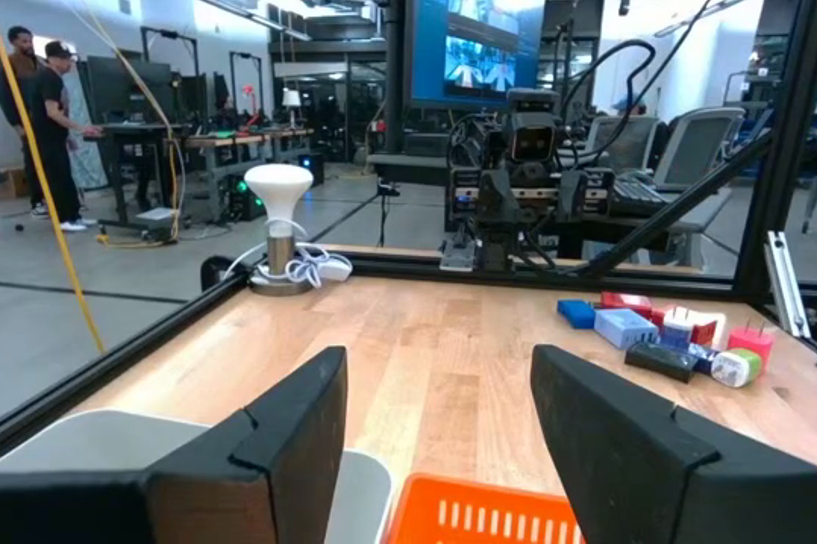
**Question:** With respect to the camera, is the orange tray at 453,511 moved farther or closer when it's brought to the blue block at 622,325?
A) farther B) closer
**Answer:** A

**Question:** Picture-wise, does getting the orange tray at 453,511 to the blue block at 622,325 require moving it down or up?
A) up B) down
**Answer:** A

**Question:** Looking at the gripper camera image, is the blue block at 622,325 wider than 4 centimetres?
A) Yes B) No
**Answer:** A

